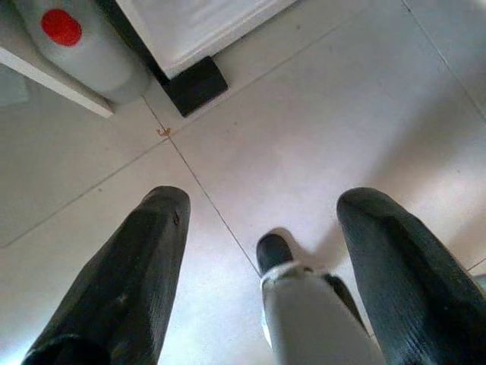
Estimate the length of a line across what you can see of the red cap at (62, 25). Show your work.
Actual span ≈ 4.2 cm
Endpoints: (51, 39), (71, 16)
Span in the image = √((71 - 51)² + (39 - 16)²) = 30 px
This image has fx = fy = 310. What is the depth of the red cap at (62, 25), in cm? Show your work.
Distance = focal length · actual span / span in the image = 310 · 4.2 / 30 = 43.4 cm
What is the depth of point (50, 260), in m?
0.647
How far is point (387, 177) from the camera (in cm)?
64.3
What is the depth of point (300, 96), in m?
0.659
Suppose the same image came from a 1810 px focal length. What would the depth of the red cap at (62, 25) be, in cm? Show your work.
Distance = focal length · actual span / span in the image = 1810 · 4.2 / 30 = 253.4 cm
